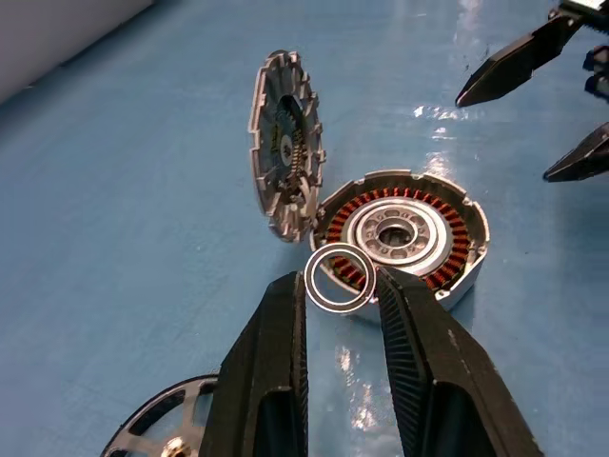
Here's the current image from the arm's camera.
pixel x=435, y=169 observed depth: 280mm
pixel x=305, y=117 observed depth: 211mm
pixel x=492, y=285 observed depth: 214mm
pixel x=419, y=381 observed depth: 66mm
pixel x=156, y=442 observed depth: 166mm
